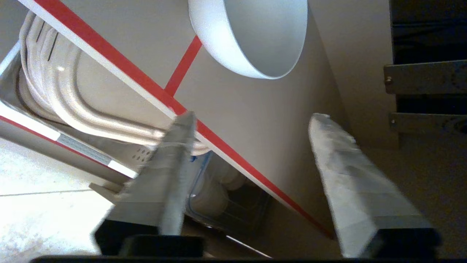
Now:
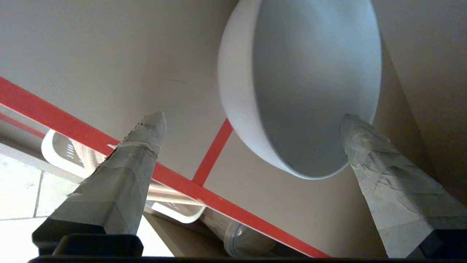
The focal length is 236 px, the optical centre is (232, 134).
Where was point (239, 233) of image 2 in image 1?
[195, 193]
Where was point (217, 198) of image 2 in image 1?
[184, 110]
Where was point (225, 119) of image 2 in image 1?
[191, 43]
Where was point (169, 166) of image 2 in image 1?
[146, 71]
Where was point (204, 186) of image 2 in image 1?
[174, 97]
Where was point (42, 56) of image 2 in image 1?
out of view
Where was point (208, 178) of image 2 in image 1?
[177, 90]
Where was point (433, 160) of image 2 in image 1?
[351, 122]
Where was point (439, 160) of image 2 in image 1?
[355, 121]
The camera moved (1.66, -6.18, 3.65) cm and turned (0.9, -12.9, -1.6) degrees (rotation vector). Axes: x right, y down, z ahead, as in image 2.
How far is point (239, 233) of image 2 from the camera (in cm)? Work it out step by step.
Match in image 1: (195, 193)
Lens distortion: small
Corrected for the turn = (195, 193) rotated by (-0.9, 12.9, 1.6) degrees = (247, 196)
Disparity in y = 196 - 233 = -37 px
Pixels from centre = 196 - 134 = 62 px
Depth = (focal length * move down - pixels from centre * move ahead) / disparity = (236 * (-6.18) - 62 * 3.65) / (-37) = (-1458.48 - 226.3) / (-37) = -1684.78 / (-37) = 45.5 cm
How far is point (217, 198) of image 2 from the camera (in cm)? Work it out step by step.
Match in image 1: (184, 110)
Lens distortion: small
Corrected for the turn = (184, 110) rotated by (-0.9, 12.9, 1.6) degrees = (238, 114)
Disparity in y = 114 - 198 = -84 px
Pixels from centre = 114 - 134 = -20 px
Depth = (focal length * move down - pixels from centre * move ahead) / disparity = (236 * (-6.18) - (-20) * 3.65) / (-84) = (-1458.48 - (-73)) / (-84) = -1385.48 / (-84) = 16.5 cm
